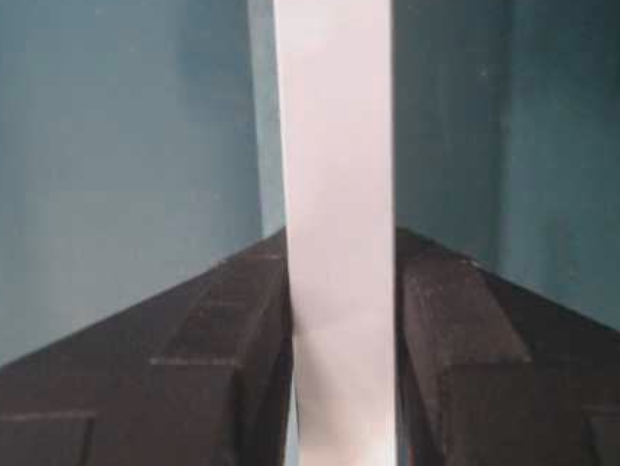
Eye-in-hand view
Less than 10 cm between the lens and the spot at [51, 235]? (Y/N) N
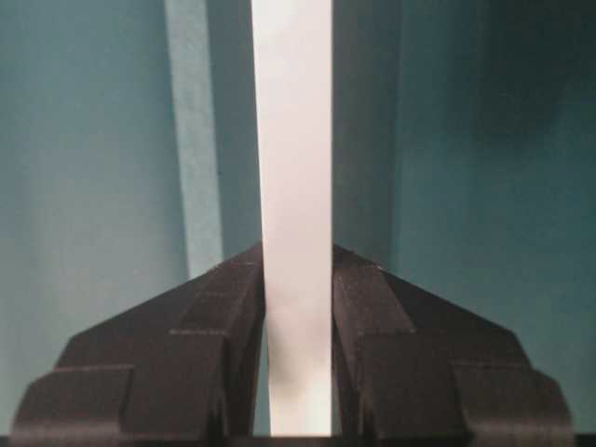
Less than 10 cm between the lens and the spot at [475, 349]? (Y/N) Y
